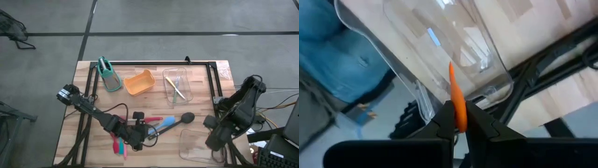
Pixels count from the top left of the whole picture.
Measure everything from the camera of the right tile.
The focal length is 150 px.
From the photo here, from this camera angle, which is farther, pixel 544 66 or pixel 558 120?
pixel 558 120

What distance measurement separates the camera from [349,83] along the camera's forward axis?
1.910 feet

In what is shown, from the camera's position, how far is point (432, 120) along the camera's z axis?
0.075 metres

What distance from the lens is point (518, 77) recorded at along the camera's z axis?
0.304 metres

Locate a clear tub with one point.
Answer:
(438, 42)

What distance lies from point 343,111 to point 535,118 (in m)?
0.700

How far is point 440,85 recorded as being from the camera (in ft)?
1.204

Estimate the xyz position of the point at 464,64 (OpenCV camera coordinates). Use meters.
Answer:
(0.038, -0.041, 0.336)

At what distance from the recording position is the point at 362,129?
0.639m

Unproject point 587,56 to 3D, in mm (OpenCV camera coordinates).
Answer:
(261, -49, 280)

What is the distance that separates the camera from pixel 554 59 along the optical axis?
0.280 meters

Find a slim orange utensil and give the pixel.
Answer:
(454, 86)

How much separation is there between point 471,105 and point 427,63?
261 mm

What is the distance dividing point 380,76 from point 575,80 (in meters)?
0.639

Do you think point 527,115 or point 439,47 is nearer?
point 439,47

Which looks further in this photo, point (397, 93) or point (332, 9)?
point (397, 93)

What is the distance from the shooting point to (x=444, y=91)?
37.3 cm

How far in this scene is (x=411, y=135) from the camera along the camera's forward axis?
44.0 cm

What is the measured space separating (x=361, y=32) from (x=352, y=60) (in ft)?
0.849
